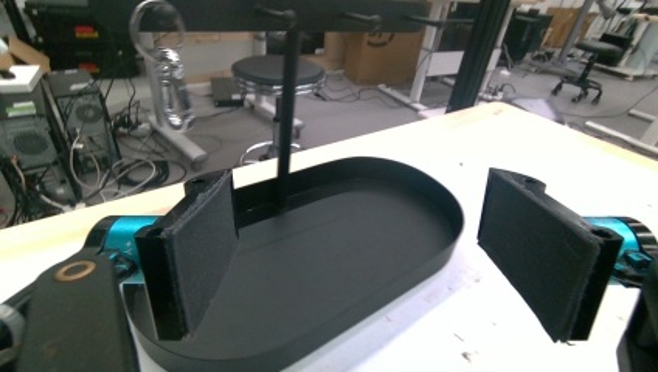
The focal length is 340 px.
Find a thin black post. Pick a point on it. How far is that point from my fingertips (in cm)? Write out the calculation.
Where the fingertips would meet: at (357, 208), depth: about 11.4 cm
Thin black post: at (472, 73), depth: about 134.5 cm
Forward = object depth - fingertip depth = 134.5 - 11.4 = 123.1 cm
Right of the fingertips: about 56.5 cm
Down from the fingertips: about -46.0 cm
Straight-line distance = sqrt(forward^2 + right^2 + down^2) = sqrt(123.1^2 + 56.5^2 + (-46.0)^2) = 143.0 cm
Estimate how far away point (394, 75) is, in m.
2.67
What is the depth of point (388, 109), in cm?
228.2
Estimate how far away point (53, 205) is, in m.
1.13
